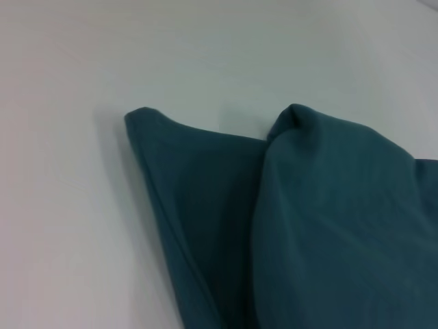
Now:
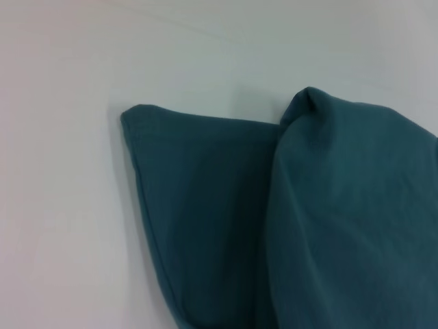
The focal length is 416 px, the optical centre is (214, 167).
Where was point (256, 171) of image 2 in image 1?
[246, 179]
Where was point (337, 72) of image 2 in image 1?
[317, 100]
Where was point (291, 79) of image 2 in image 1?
[276, 103]
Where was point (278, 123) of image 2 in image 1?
[264, 138]
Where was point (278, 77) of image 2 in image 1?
[263, 100]
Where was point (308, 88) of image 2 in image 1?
[292, 104]
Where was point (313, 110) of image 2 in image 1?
[297, 125]
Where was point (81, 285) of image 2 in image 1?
[77, 274]
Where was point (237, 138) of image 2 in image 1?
[227, 150]
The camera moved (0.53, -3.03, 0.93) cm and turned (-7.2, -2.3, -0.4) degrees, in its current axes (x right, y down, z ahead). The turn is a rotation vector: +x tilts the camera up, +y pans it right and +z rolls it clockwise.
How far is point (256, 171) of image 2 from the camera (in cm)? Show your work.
Match in image 1: (246, 179)
Lens distortion: small
With the camera's turn undone = (246, 179) rotated by (7.2, 2.3, 0.4) degrees = (263, 127)
Disparity in y = 127 - 171 = -44 px
Pixels from centre = 127 - 167 = -40 px
Depth = (focal length * move down - pixels from centre * move ahead) / disparity = (416 * (-3.03) - (-40) * 0.93) / (-44) = (-1260.48 - (-37.2)) / (-44) = -1223.28 / (-44) = 27.8 cm
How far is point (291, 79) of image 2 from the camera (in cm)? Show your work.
Match in image 1: (276, 103)
Lens distortion: small
With the camera's turn undone = (276, 103) rotated by (7.2, 2.3, 0.4) degrees = (296, 48)
Disparity in y = 48 - 79 = -31 px
Pixels from centre = 48 - 167 = -119 px
Depth = (focal length * move down - pixels from centre * move ahead) / disparity = (416 * (-3.03) - (-119) * 0.93) / (-31) = (-1260.48 - (-110.67)) / (-31) = -1149.81 / (-31) = 37.1 cm
